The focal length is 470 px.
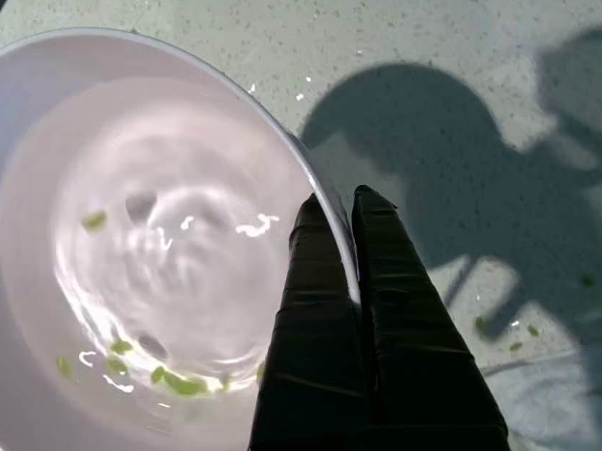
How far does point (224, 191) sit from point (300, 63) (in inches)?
6.85

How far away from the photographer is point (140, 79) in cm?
14.0

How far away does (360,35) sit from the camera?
0.280m

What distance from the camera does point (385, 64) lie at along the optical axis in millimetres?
279

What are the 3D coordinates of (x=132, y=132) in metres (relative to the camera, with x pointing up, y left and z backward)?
(0.030, 0.054, -0.151)

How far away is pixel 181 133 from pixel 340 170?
167 millimetres

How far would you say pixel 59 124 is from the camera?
0.490 feet

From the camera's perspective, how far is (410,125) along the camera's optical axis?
0.281 m

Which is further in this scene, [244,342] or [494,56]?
[494,56]

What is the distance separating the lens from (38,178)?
6.11 inches

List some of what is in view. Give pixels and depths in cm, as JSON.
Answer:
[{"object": "bowl", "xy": [86, 237], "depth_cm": 16.3}, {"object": "counter", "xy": [428, 19], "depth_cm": 26.6}]

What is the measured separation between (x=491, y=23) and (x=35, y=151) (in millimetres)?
235

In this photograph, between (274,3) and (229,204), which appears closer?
(229,204)

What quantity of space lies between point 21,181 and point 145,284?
2.04 inches

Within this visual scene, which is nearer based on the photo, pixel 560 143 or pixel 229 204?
pixel 229 204

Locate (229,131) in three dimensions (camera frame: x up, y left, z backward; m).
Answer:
(0.029, 0.022, -0.143)

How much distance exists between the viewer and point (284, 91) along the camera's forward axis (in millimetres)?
302

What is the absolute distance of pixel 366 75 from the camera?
28.3 centimetres
